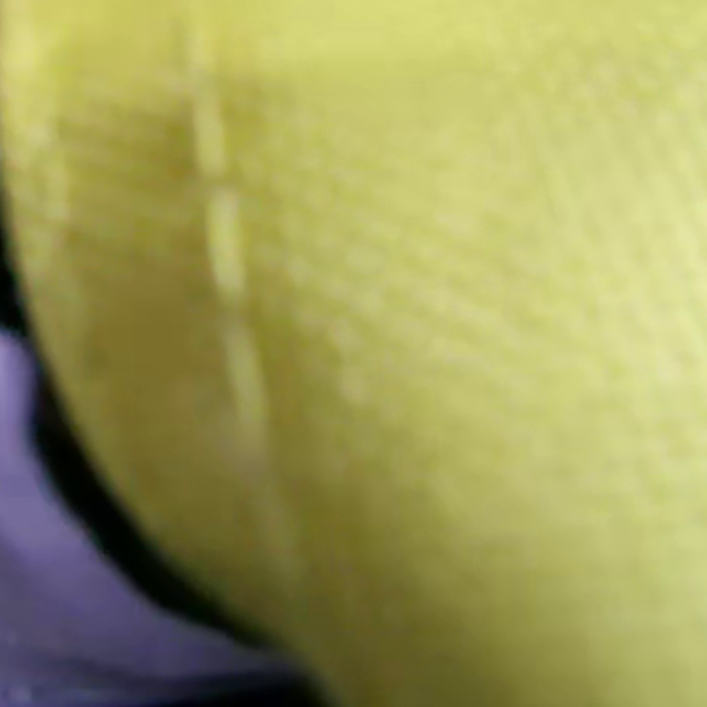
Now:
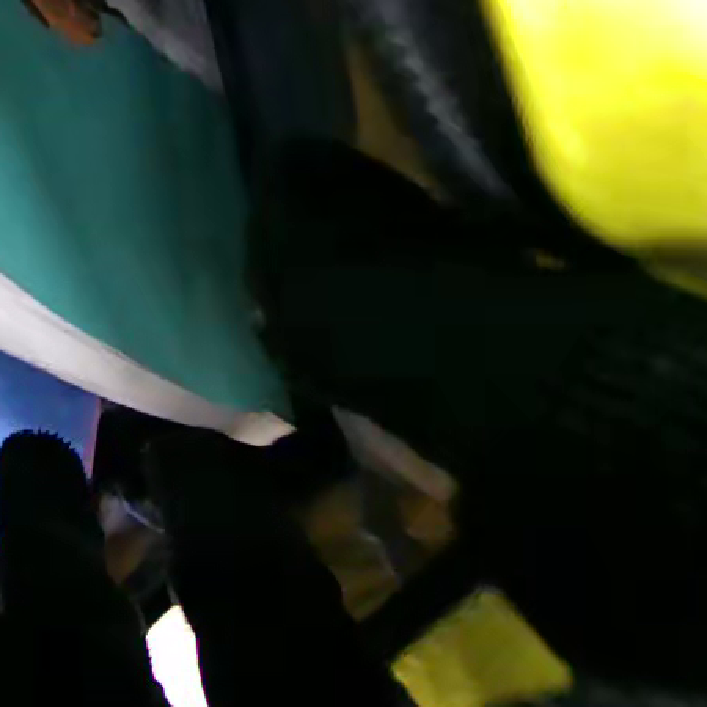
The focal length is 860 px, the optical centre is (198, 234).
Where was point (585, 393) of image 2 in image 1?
on the gripper
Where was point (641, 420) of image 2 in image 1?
on the gripper
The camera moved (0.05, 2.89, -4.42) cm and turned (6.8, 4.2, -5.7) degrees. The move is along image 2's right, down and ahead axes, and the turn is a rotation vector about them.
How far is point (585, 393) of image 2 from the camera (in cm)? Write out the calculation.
Same point in image 1: it moves with the camera, so can't triangulate
Estimated depth ≈ 5.9 cm
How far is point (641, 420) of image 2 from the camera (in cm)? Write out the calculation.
Same point in image 1: it moves with the camera, so can't triangulate
Estimated depth ≈ 5.6 cm
